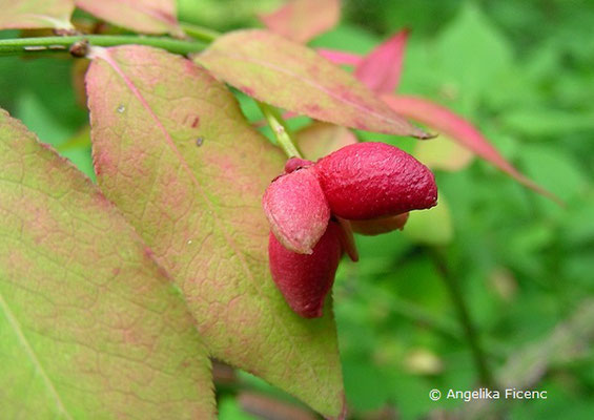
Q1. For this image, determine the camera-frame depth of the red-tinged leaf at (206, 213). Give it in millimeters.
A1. About 86 mm

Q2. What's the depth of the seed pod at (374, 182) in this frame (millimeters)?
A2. About 80 mm

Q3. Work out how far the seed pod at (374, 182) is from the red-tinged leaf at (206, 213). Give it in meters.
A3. About 0.015 m

